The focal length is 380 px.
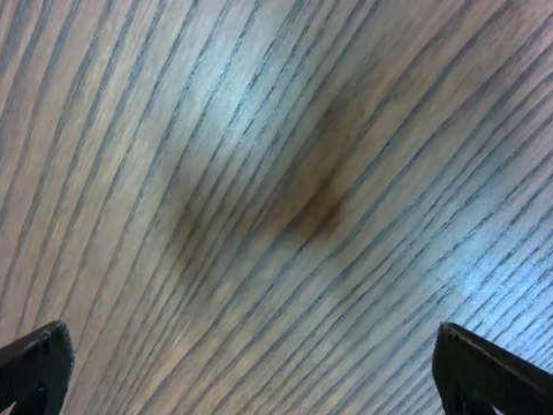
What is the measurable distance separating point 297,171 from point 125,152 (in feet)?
0.22

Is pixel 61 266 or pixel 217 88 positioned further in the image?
pixel 61 266

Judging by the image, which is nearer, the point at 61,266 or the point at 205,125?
the point at 205,125

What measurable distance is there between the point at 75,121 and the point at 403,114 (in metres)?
0.12

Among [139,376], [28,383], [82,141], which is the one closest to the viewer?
[28,383]

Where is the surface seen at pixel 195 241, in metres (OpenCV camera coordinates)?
(-0.033, 0.014, 0.151)

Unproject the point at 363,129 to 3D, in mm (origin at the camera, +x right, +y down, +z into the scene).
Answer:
(30, -27, 133)

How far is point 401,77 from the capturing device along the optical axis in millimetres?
127

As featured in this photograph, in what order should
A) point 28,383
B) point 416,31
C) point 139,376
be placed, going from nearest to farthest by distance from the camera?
point 28,383 → point 416,31 → point 139,376

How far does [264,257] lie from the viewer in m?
0.15

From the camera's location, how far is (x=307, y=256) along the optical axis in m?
0.15

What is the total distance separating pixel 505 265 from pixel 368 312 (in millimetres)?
52

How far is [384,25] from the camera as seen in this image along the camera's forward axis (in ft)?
0.40

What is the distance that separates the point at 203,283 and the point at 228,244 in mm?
21

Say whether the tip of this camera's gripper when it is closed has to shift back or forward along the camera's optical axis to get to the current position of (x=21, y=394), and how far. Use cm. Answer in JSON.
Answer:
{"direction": "back", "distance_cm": 2.2}

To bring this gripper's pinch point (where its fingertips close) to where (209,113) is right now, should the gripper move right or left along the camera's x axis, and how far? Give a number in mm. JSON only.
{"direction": "left", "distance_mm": 18}

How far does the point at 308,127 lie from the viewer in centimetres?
13.4

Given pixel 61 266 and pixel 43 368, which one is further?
pixel 61 266

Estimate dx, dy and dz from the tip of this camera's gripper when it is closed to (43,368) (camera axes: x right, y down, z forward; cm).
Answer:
(-4.5, 0.1, -1.6)

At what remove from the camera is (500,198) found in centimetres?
13.5

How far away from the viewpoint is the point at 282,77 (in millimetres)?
131

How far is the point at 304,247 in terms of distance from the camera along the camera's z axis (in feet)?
0.48

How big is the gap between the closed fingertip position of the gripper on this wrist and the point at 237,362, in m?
0.08

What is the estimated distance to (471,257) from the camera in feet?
0.46

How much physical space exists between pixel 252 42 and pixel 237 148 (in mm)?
37

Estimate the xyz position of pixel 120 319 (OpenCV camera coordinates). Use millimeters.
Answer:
(-71, 51, 165)

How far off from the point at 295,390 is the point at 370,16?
15.1 centimetres
